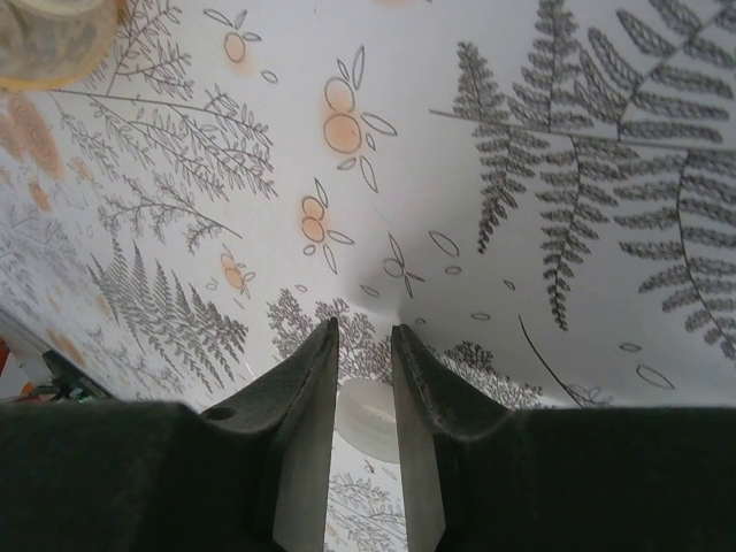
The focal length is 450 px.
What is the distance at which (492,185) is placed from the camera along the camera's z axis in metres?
0.107

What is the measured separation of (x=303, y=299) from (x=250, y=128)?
6.4cm

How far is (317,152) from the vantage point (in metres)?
0.133

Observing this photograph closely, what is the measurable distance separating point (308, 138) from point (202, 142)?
2.03 inches

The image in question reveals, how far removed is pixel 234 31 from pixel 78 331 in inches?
14.05

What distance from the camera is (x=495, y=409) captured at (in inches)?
3.06

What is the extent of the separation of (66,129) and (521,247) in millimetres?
224

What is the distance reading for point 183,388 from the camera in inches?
11.84

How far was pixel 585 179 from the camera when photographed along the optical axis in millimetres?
94

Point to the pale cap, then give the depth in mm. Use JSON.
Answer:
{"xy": [366, 423], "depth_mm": 185}

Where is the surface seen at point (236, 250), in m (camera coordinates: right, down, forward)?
(-0.054, -0.010, 0.183)

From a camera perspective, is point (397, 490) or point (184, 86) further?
point (397, 490)

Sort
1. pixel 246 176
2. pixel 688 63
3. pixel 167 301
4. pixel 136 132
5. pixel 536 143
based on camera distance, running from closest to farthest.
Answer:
pixel 688 63, pixel 536 143, pixel 246 176, pixel 136 132, pixel 167 301

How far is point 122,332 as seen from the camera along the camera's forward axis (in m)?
0.319

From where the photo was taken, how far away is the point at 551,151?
9.5cm

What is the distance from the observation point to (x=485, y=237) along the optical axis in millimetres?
114

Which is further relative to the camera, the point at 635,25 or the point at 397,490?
the point at 397,490

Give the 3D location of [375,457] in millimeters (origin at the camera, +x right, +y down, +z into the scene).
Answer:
(2, 80, 198)
